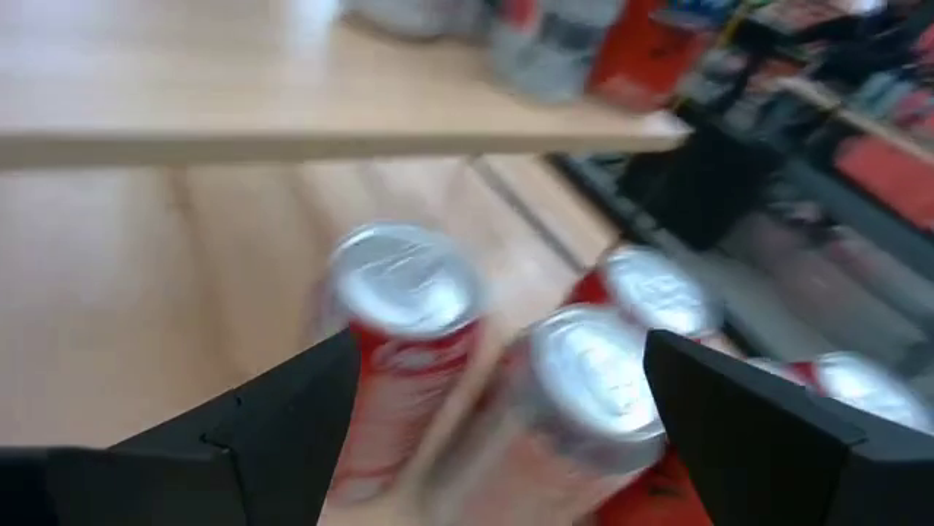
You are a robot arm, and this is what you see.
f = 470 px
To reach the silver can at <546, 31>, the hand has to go right.
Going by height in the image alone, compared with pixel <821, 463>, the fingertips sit higher.
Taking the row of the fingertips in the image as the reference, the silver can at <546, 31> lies above it.
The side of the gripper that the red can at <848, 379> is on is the right.
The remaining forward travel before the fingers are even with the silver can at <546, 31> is 167 millimeters.
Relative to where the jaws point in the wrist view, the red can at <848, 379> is 67 millimeters down.
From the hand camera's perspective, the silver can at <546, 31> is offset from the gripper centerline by 82 millimeters up.
